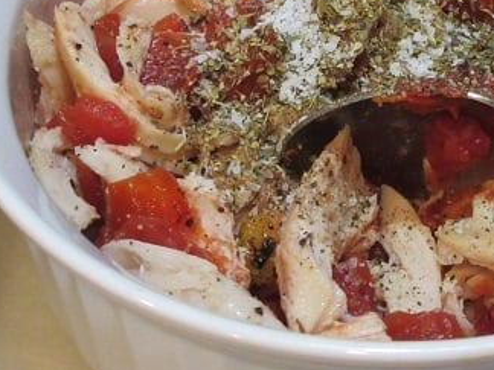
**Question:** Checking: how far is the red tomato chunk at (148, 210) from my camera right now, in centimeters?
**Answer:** 38.9

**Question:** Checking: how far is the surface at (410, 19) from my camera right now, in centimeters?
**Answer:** 41.7

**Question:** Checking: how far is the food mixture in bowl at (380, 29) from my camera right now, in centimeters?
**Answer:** 41.3

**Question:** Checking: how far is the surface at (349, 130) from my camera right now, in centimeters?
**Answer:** 40.2

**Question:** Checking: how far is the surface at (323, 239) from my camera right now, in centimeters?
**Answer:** 38.5

